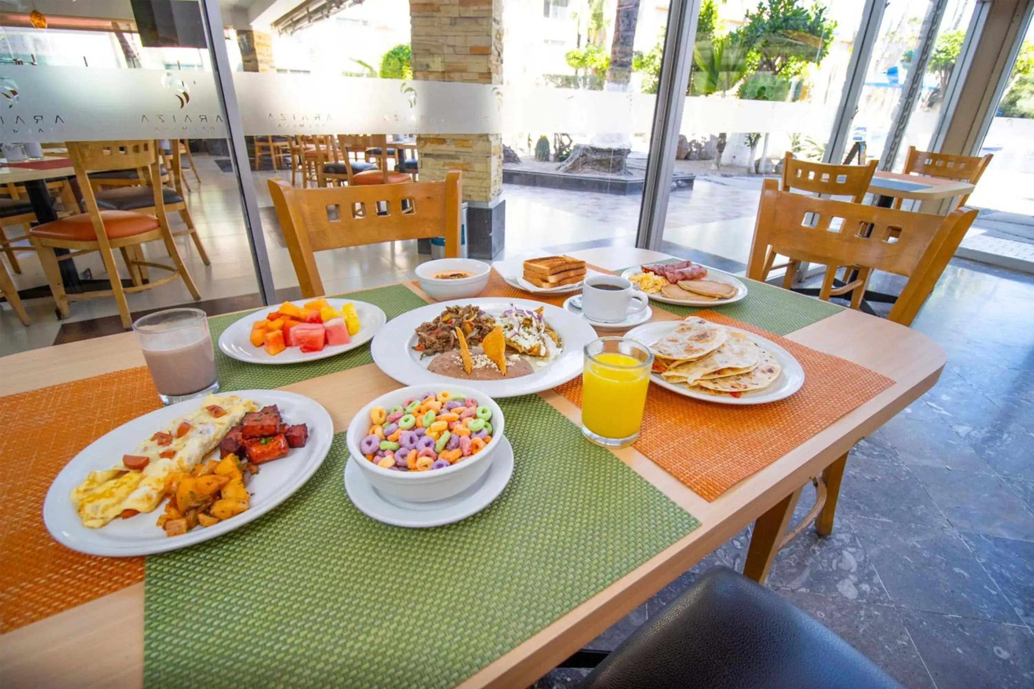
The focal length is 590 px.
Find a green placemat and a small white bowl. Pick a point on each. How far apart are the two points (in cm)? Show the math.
Green placemat: at (765, 307), depth ≈ 104.8 cm
Small white bowl: at (433, 477), depth ≈ 51.1 cm
Difference in the image plane ≈ 54.7 cm
Depth difference = 104.8 - 51.1 = 53.7 cm
Total distance = √(difference in the image plane² + depth difference²) = √(54.7² + 53.7²) = 76.7 cm
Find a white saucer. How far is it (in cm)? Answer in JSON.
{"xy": [429, 509], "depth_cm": 54.2}
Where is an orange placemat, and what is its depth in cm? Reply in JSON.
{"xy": [747, 428], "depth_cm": 68.3}
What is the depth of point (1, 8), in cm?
134.8
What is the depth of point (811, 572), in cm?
131.6
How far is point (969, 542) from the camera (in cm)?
140.4
